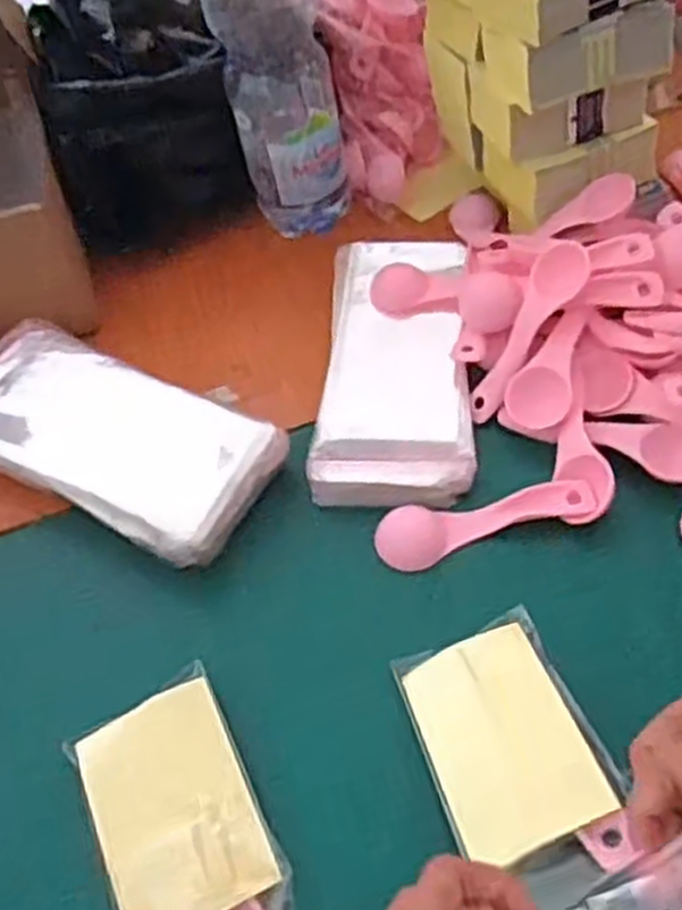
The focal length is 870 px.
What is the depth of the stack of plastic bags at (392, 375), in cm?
52.0
